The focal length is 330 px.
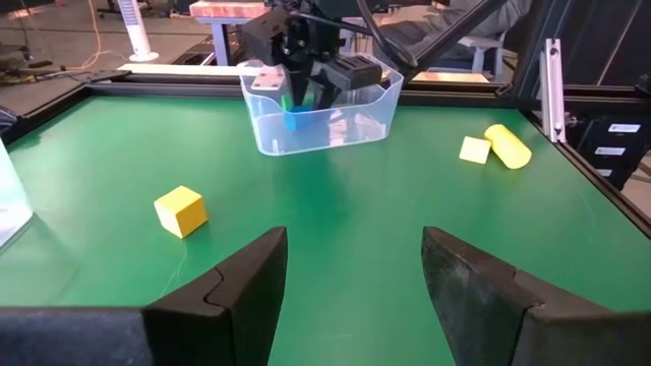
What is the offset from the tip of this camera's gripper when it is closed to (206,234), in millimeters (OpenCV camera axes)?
(-119, 25, 188)

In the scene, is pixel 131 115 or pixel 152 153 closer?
pixel 152 153

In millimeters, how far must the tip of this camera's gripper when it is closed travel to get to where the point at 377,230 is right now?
199

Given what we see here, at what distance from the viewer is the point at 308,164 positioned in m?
0.392

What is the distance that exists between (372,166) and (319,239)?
0.438 ft

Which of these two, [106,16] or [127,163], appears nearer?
[127,163]

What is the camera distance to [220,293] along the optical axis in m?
0.063

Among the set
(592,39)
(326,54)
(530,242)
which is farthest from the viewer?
(592,39)

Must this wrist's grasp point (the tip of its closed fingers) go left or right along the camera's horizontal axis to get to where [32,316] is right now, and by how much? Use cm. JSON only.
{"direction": "left", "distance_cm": 4.1}

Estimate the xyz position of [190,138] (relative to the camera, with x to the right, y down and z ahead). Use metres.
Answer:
(-0.183, -0.063, 0.439)

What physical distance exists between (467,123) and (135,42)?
3724 millimetres

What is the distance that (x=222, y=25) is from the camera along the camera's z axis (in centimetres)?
147.1

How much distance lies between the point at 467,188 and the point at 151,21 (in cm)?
572.3

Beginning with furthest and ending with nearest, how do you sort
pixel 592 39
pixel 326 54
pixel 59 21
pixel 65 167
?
pixel 59 21, pixel 592 39, pixel 65 167, pixel 326 54

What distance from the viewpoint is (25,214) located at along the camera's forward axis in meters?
0.303

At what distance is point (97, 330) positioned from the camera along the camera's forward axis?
1.37 inches

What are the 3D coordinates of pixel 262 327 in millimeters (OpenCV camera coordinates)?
(-15, 34, 78)

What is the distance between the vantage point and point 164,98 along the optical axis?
0.546m

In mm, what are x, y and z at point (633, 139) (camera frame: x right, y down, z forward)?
(505, -77, 540)

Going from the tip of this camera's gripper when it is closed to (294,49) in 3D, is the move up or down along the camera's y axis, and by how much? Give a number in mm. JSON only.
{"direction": "up", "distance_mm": 162}

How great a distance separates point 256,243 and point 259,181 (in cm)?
27.9

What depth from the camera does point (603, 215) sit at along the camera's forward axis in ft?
1.070

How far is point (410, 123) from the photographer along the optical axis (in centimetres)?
48.3

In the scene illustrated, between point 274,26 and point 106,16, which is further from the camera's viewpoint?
point 106,16

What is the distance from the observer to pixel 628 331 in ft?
0.138

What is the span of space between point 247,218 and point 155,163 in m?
0.159

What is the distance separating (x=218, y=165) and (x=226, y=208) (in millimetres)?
84
